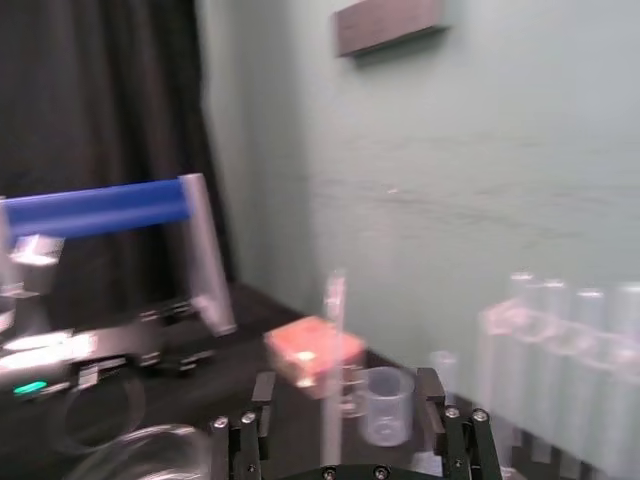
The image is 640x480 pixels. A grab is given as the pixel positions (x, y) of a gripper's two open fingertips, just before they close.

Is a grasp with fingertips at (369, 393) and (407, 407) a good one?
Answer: No

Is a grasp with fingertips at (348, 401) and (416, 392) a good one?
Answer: Yes

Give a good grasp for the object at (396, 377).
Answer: [[350, 404], [422, 406]]

